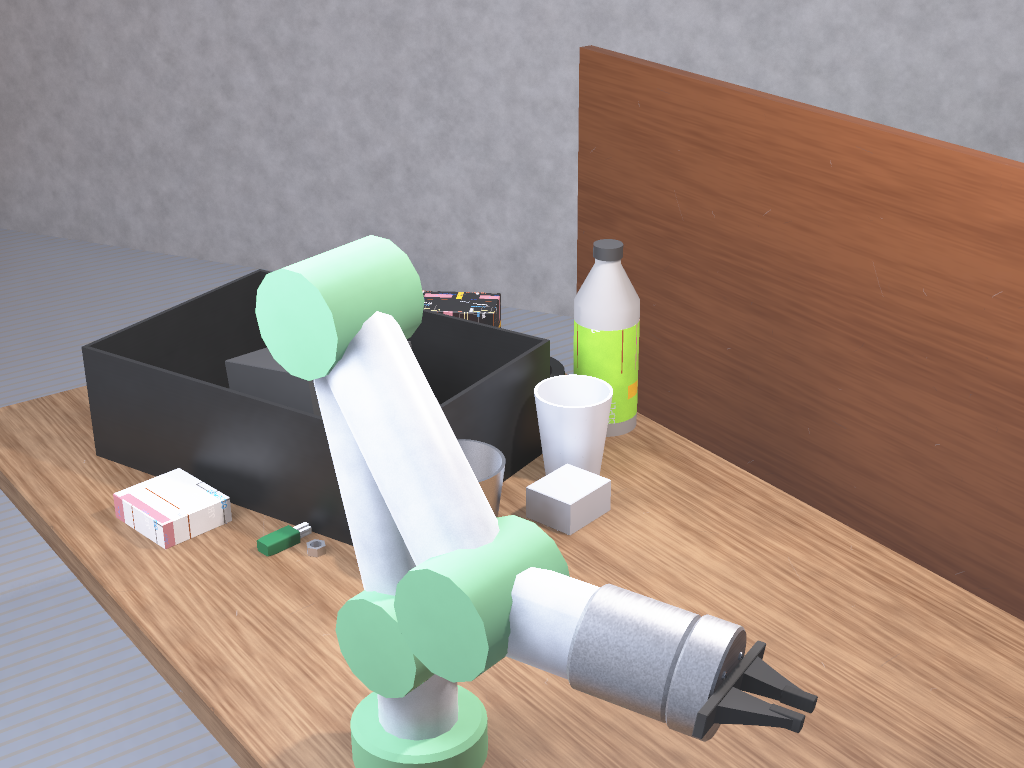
Q1. Point [222, 381] is how far from the camera?
A1. 1.67 metres

Q2. Work out how far point [168, 325] is from the camera's viewpoint.
A2. 1.58 metres

Q3. Compared with point [911, 468], is the plug at [282, 539] closer to the camera? True or false?
A3. true

Q4. The bottle at [609, 333] — depth?
A4. 1.52 metres

Q5. Depth to the box at [568, 499], please.
A5. 1.38 metres

